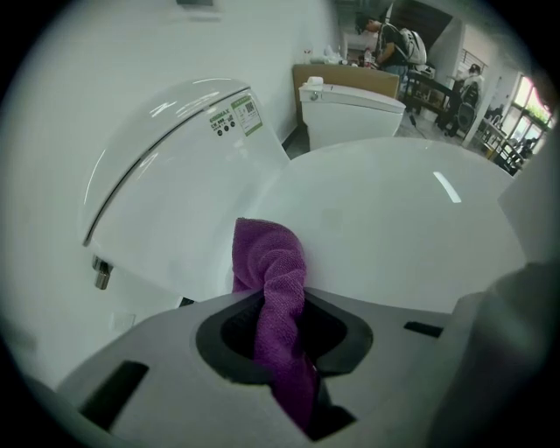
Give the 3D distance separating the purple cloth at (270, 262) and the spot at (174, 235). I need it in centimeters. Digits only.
14.4
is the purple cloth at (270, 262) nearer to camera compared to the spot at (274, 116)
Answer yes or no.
Yes.
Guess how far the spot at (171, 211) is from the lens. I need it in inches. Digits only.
5.8
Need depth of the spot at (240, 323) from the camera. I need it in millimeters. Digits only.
67
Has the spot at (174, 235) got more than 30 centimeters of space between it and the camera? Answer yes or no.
No.
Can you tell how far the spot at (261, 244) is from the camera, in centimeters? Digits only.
11.9
